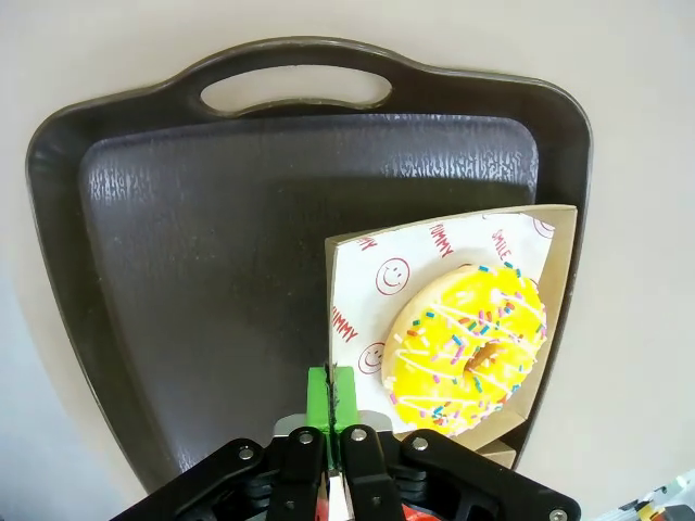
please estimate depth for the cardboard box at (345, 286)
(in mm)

154 millimeters.

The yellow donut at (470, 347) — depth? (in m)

0.17 meters.

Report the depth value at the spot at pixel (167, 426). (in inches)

10 inches.

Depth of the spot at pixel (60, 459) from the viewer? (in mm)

275 millimeters.

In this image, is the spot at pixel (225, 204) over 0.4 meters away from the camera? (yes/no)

No.

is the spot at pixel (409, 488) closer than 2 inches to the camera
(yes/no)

No.

